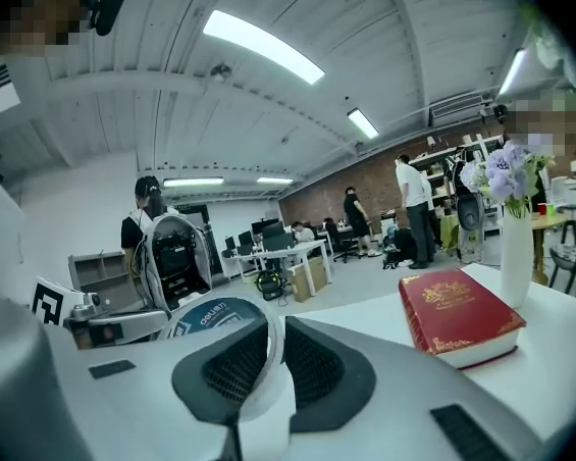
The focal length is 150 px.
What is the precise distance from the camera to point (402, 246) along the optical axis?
2258mm

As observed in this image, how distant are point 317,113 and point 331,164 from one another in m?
2.427

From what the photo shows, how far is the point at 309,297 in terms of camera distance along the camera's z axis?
2156 mm

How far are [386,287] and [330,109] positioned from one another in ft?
9.695

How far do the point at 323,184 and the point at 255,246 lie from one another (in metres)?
3.155

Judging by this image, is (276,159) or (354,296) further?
(276,159)

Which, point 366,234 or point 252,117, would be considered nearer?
point 252,117

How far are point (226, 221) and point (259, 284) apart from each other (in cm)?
278.5

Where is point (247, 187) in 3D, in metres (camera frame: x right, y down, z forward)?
(-1.189, -1.294, 4.405)

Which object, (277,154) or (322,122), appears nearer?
(322,122)

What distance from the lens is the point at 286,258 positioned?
311.4 cm

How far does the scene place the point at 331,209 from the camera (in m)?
4.842

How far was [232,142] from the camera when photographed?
256.2cm

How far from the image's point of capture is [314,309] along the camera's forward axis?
181.8 centimetres

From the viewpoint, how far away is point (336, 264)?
344.0cm

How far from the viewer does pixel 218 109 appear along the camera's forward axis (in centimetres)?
172.9

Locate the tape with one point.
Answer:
(209, 319)

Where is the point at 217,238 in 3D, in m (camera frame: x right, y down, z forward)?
(-2.106, 0.212, 4.346)
